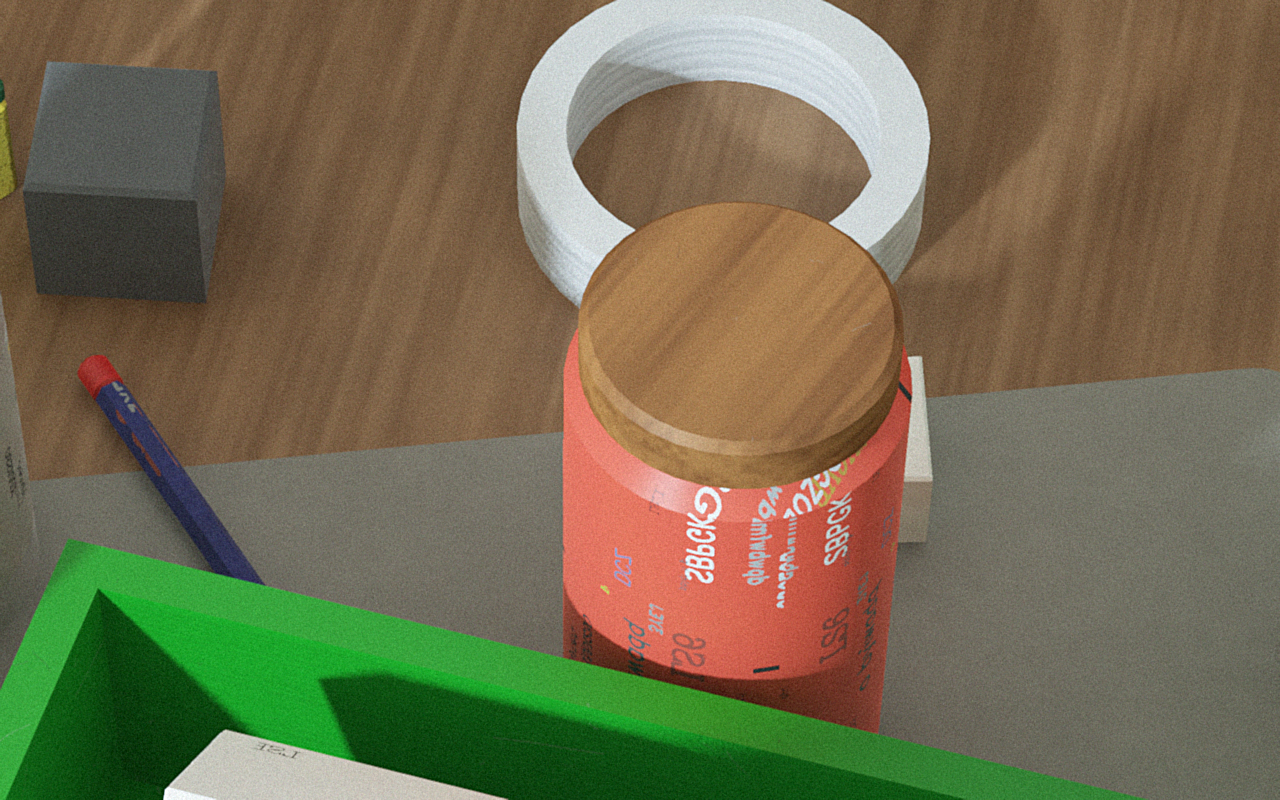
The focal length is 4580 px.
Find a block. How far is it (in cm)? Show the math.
Pixel: (125, 182)
Opposite edges: (117, 297), (131, 66)
Span in the image = √((131 − 117)² + (297 − 66)²) = 231 px
Real span ≈ 5.5 cm
Distance from the camera = focal length × real span / span in the image = 4580 × 5.5 / 231 = 109.0 cm
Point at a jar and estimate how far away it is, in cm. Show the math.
Pixel: (737, 461)
Opposite edges: (707, 692), (756, 203)
Span in the image = √((756 − 707)² + (692 − 203)²) = 491 px
Real span ≈ 10.3 cm
Distance from the camera = focal length × real span / span in the image = 4580 × 10.3 / 491 = 96.1 cm
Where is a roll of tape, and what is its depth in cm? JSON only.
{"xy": [716, 48], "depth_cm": 113.6}
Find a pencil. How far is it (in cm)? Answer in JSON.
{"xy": [164, 470], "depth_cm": 105.7}
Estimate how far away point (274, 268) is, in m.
1.105
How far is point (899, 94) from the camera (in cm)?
111.1
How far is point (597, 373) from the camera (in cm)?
90.2
